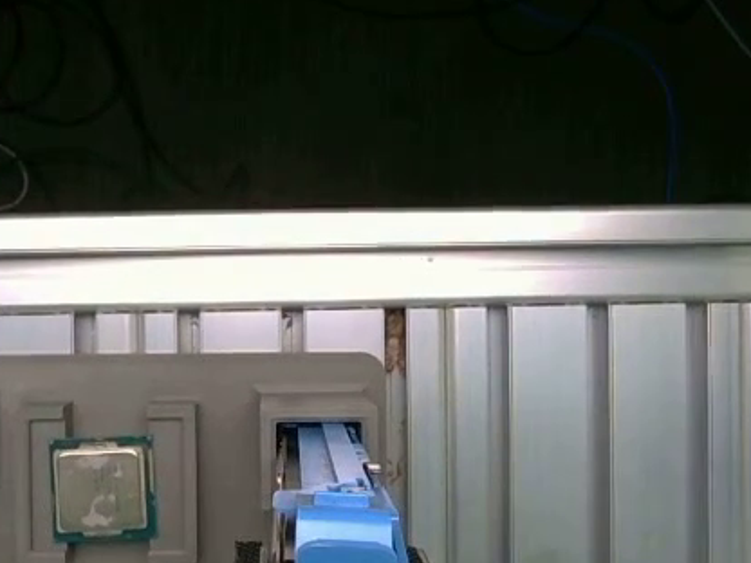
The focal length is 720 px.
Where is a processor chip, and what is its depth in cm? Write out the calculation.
Position in the image: (103, 479)
Endpoints: (53, 491), (152, 487)
Size in pixels = √((152 - 53)² + (491 - 487)²) = 99 px
Physical size ≈ 3.6 cm
Depth = focal length · physical size / size in pixels = 720 · 3.6 / 99 = 26.2 cm
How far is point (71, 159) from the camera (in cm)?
110.8
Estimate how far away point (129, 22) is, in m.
1.107
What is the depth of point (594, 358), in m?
0.281
